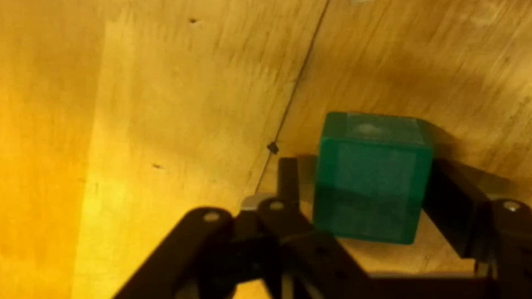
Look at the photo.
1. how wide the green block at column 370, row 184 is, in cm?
Around 3.8 centimeters across.
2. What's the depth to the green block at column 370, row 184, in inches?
Roughly 5.6 inches.
